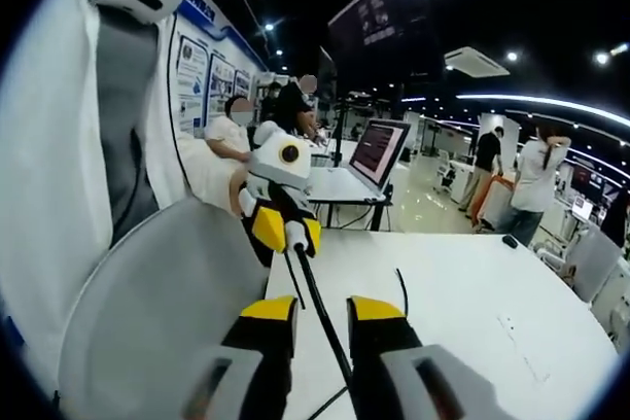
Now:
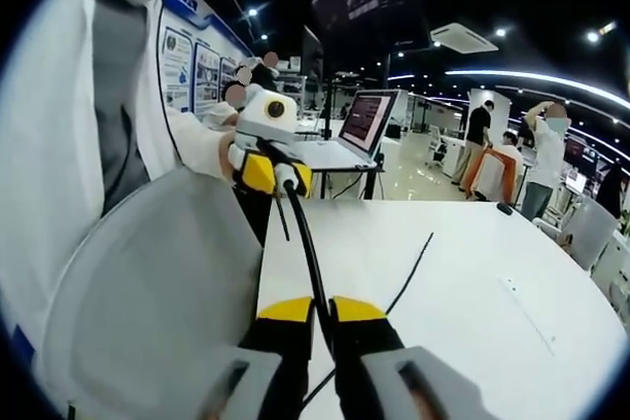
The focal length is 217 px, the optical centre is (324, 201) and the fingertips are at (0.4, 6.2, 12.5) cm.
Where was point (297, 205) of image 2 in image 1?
[306, 264]
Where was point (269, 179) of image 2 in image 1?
[279, 238]
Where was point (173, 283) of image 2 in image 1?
[178, 308]
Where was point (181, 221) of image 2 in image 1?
[189, 249]
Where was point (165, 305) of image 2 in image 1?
[170, 328]
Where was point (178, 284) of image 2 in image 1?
[183, 309]
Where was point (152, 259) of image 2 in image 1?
[160, 287]
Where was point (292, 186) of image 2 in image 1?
[302, 248]
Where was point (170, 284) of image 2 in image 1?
[175, 309]
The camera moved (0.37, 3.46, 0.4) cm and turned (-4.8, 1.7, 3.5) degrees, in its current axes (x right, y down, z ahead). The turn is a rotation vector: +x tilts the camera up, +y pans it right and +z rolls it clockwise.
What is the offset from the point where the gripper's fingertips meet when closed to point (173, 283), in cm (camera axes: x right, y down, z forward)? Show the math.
Match in image 1: (178, 308)
Lens distortion: too large to triangulate
Estimated depth ~ 22.1 cm
Right of the camera ~ -20.1 cm
Down from the camera ~ 10.9 cm
From the fingertips = (right, down, depth) - fingertips = (-20.1, 10.9, 22.1) - (0.4, 6.2, 12.5) = (-20.5, 4.7, 9.6) cm
Would closing now pinch that exact spot? no
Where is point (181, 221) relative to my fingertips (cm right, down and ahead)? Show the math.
Match in image 1: (189, 249)
Lens distortion: too large to triangulate
Estimated depth ~ 27.1 cm
Right of the camera ~ -21.3 cm
Down from the camera ~ 3.1 cm
From the fingertips = (right, down, depth) - fingertips = (-21.3, 3.1, 27.1) - (0.4, 6.2, 12.5) = (-21.7, -3.1, 14.6) cm
Would closing now pinch that exact spot? no
